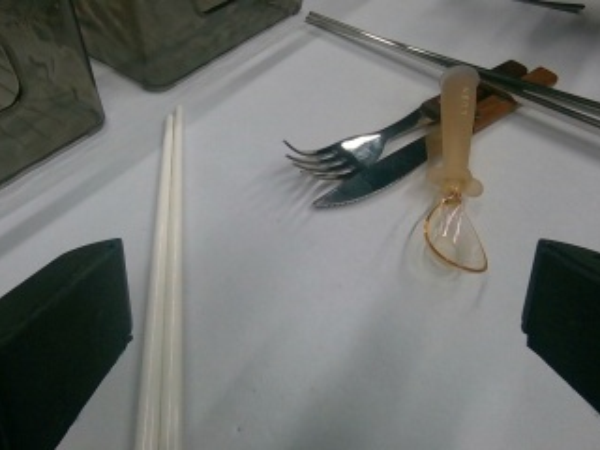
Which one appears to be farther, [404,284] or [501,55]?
[501,55]

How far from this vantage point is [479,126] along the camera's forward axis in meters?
0.23

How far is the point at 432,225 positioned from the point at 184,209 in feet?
0.36

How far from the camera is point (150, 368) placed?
13.5 centimetres

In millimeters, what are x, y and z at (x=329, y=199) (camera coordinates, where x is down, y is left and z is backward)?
(-12, -13, -187)

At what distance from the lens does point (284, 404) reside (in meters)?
0.13

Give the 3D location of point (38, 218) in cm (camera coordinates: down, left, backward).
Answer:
(-0.3, 10.9, -16.6)

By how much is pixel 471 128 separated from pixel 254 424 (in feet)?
0.56

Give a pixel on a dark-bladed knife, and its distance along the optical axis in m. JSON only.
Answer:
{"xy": [370, 175], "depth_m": 0.199}

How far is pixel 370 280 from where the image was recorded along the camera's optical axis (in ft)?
0.55

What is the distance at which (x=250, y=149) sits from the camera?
206 millimetres

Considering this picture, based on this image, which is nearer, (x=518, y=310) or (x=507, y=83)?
(x=518, y=310)

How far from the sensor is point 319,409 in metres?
0.14

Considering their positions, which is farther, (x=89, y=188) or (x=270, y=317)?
(x=89, y=188)

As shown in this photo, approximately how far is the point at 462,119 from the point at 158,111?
0.16 m

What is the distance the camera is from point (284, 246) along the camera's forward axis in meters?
0.17

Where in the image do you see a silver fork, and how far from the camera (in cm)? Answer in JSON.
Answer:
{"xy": [342, 150], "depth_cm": 20.9}

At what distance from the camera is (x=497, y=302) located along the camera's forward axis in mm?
169

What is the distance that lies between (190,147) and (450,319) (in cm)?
14.3

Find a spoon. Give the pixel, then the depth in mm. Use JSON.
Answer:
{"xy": [456, 188], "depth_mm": 189}
